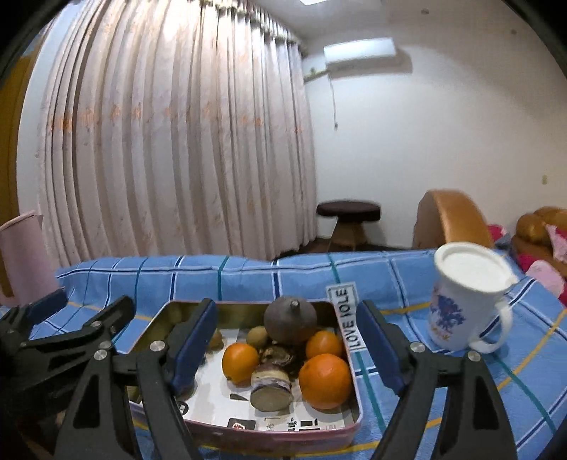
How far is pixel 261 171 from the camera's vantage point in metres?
1.697

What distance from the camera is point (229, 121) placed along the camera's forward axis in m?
1.290

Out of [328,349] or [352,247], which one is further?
[352,247]

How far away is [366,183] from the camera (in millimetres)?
2178

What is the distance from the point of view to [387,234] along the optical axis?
223.3 centimetres

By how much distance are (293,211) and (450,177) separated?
5.530ft

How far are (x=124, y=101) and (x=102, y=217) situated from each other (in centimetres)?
61.4

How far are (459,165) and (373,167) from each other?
972mm

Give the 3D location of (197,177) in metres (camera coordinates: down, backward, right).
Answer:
(-0.414, -1.235, -0.549)

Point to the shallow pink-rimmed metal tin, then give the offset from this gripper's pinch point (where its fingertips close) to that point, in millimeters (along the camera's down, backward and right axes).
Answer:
(356, 421), offset (74, 33, 43)

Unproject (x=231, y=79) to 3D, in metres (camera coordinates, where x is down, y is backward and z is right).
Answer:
(-1.194, -1.215, -0.396)

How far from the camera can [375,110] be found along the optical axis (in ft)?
6.002

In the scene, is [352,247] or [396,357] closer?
[396,357]

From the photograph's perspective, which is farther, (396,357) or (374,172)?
(374,172)

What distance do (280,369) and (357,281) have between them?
0.148m

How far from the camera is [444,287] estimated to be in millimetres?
164

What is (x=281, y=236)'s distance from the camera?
2.084 metres

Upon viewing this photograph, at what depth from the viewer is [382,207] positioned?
217.6cm
